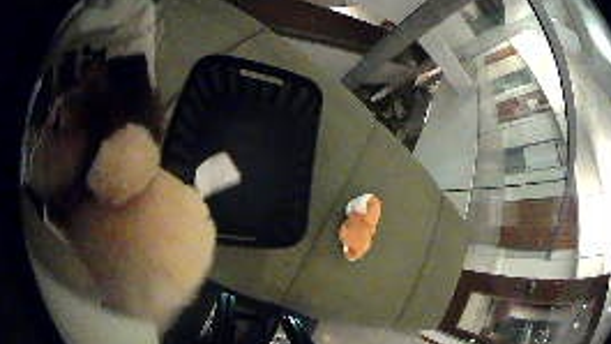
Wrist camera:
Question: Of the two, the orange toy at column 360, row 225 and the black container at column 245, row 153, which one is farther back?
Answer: orange toy

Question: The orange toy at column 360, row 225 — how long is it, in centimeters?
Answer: 21.5

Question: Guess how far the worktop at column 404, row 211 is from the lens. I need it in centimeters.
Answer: 68.5

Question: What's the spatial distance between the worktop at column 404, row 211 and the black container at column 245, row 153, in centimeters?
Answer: 62.7

